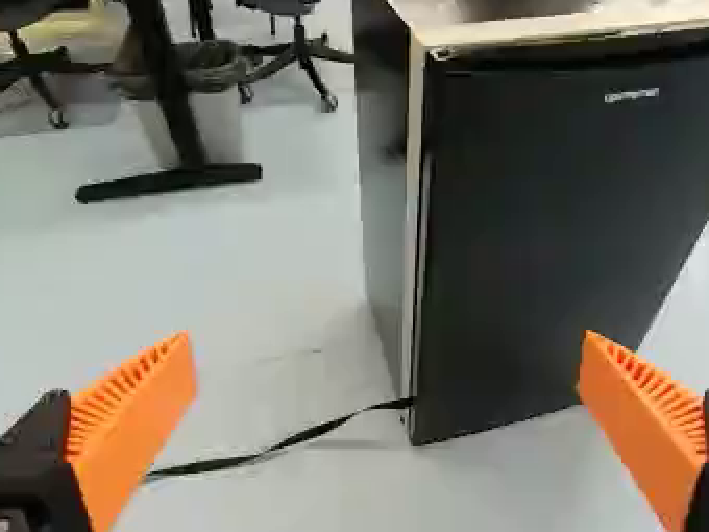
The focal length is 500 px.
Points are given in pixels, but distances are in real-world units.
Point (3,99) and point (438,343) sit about 233.8 centimeters from each other.
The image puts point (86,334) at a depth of 124.6 centimeters.
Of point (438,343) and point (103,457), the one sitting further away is point (438,343).
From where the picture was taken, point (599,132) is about 55.1 centimeters away.
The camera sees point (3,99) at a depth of 220.9 centimeters.
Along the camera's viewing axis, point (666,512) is 12.7 centimeters out.
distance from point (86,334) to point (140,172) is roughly 70.8 centimeters
